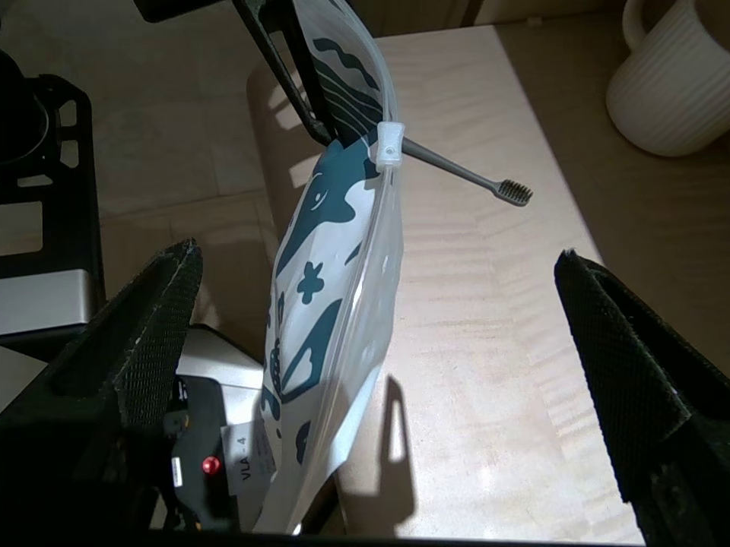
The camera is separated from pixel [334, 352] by twelve centimetres.
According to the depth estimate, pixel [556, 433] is thirty-one centimetres from the camera.
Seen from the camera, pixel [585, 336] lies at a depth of eleven centimetres.
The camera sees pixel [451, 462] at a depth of twenty-nine centimetres.
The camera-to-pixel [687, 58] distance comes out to thirty-four centimetres.
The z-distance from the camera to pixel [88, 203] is forty-seven centimetres.
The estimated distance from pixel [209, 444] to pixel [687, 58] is seventy-four centimetres.
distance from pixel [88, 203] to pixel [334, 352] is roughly forty-four centimetres
